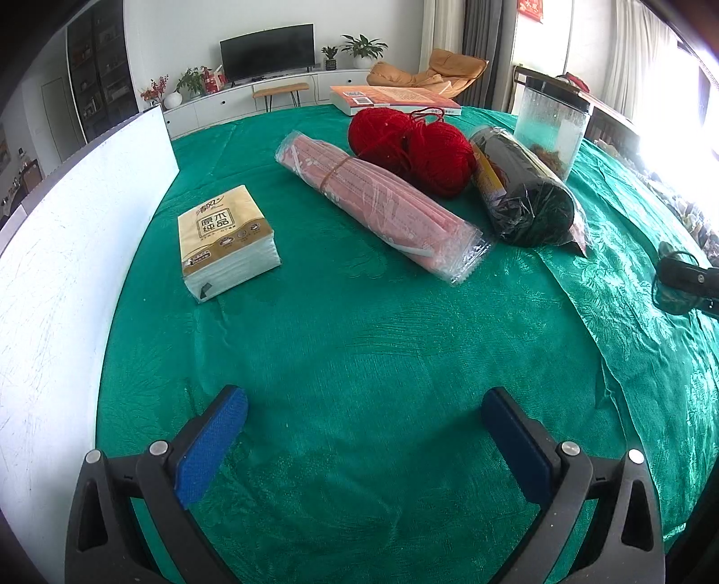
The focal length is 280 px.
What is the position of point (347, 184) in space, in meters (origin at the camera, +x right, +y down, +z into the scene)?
(-0.011, -0.083, 0.171)

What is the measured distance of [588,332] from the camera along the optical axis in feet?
0.42

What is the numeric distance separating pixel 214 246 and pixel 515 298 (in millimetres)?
169

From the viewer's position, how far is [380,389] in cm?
11.3

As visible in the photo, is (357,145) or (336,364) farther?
(357,145)

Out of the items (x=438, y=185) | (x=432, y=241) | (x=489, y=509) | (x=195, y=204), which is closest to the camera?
(x=489, y=509)

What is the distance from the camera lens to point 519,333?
12.8 cm

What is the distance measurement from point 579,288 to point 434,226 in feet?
0.38

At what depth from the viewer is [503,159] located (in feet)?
0.51

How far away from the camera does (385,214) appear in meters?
0.15

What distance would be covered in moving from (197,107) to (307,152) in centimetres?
273.3

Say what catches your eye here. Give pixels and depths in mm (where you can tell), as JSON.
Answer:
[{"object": "white board", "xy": [68, 252]}, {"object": "orange book", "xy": [396, 97], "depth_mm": 363}]

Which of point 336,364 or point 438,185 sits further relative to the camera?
point 438,185

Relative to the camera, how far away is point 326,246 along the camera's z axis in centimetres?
16.3

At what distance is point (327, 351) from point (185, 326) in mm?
82

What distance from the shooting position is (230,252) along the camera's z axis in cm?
12.8

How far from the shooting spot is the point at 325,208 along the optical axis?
18.7 centimetres

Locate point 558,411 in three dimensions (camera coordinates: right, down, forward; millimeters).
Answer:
(93, 49, 102)
